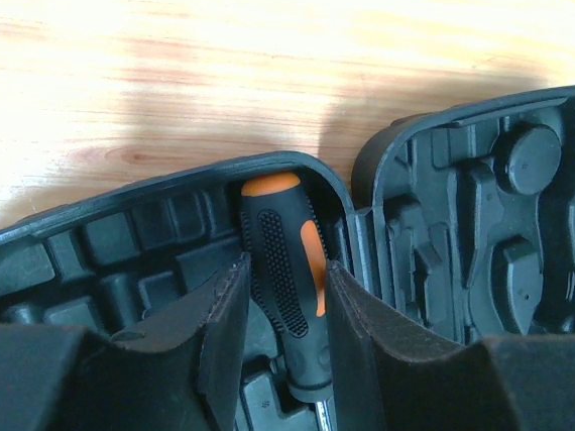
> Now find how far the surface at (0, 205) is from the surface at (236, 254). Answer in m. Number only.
0.086
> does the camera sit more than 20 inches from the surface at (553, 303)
no
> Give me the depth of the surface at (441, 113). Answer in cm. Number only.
15.8
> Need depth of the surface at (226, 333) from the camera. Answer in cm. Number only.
9.2
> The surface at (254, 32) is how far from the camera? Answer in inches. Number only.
6.2
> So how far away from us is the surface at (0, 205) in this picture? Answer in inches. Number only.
5.4
